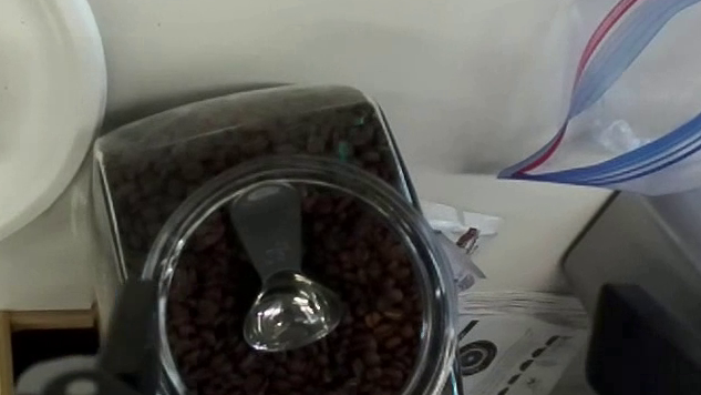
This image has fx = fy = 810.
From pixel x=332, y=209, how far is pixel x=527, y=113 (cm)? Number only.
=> 21.5
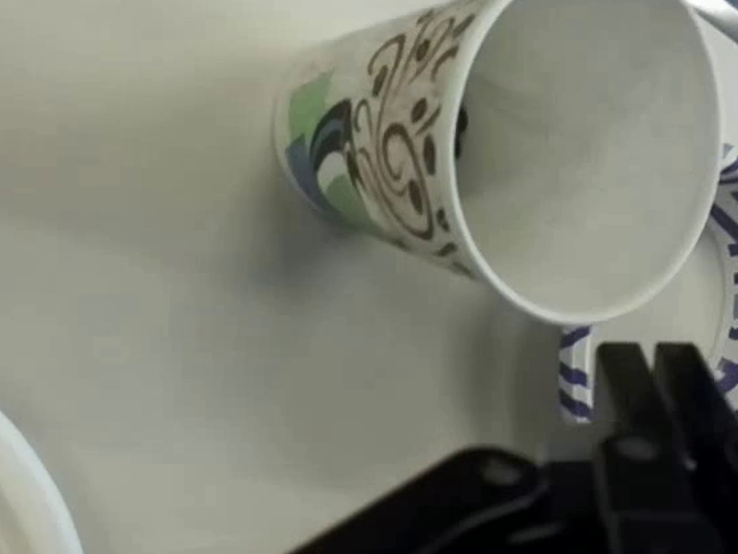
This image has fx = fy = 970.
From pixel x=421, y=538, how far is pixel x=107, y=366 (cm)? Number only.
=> 20.6
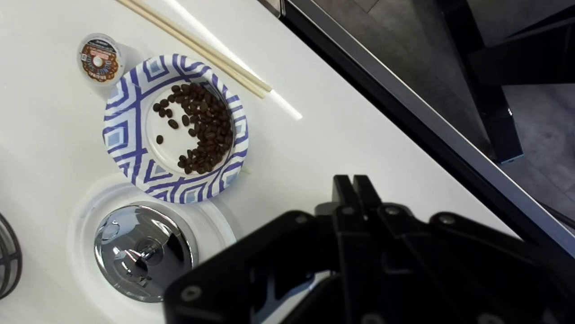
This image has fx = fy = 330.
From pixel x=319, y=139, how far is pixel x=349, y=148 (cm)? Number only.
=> 3.4
